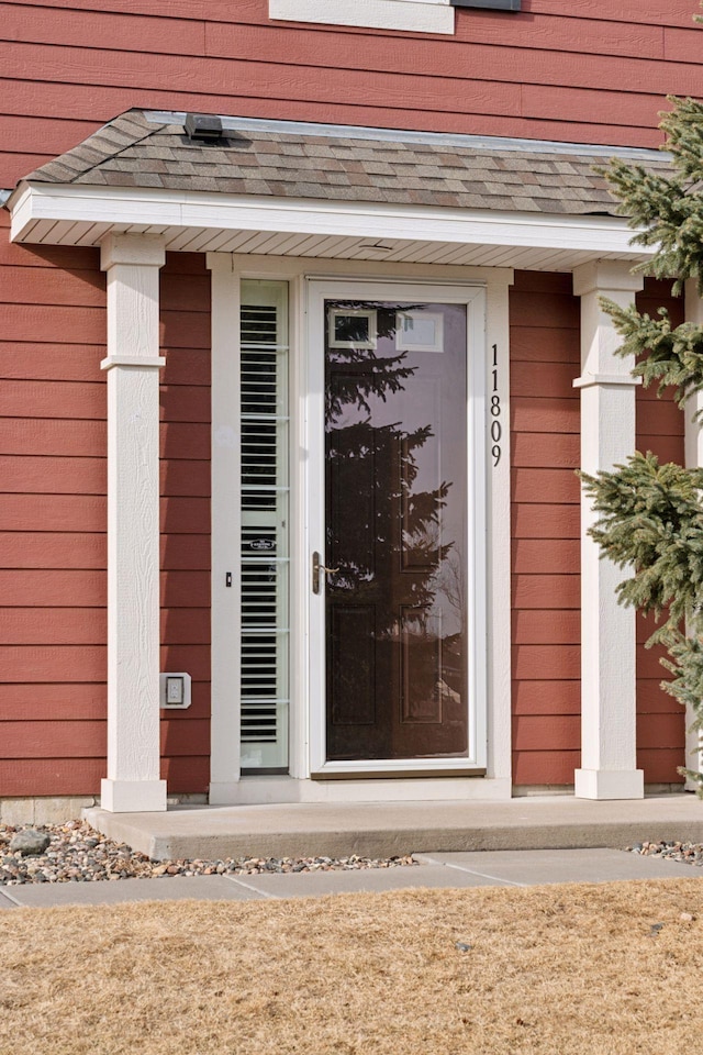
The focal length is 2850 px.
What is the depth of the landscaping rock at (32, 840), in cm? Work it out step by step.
Edges: (9, 843), (50, 843)
Real span ≈ 17.6 cm
Apparent span = 50 - 9 = 41 px
Depth = focal length × real span / apparent span = 2850 × 17.6 / 41 = 1223.4 cm
